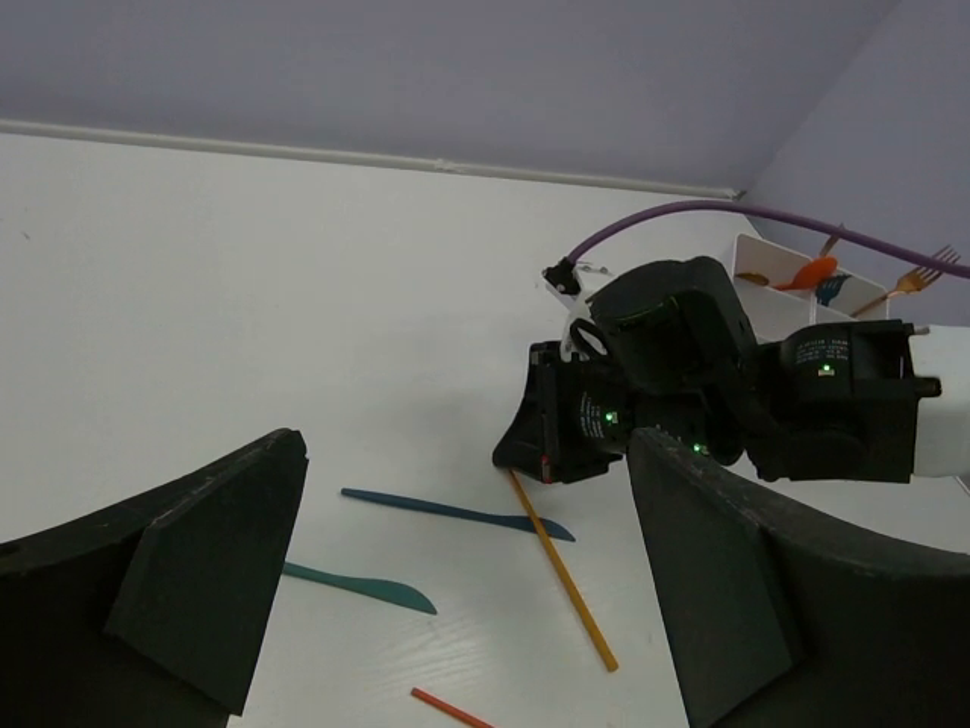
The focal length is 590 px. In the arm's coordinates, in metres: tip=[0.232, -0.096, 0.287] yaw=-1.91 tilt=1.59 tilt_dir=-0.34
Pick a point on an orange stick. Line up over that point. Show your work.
Orange stick: at (587, 621)
Where the gripper would land: (331, 691)
Error right in the picture: about 0.178 m
Error up in the picture: about 0.058 m
Picture right, in the arm's axes = (cos(yaw), sin(yaw)) = (cos(-1.91), sin(-1.91)) = (-0.333, -0.943)
Picture up, in the arm's axes = (-sin(yaw), cos(yaw)) = (0.943, -0.333)
Move = error right * picture right + error up * picture up = 0.178 * (-0.333, -0.943) + 0.058 * (0.943, -0.333) = (-0.005, -0.187) m
Goal = tip + move = (0.232, -0.096) + (-0.005, -0.187) = (0.227, -0.283) m
Distance to move = sqrt((-0.005)^2 + (-0.187)^2) = 0.187 m
Lined up before the move (within 0.02 m)? 0.187 >= 0.02, so no
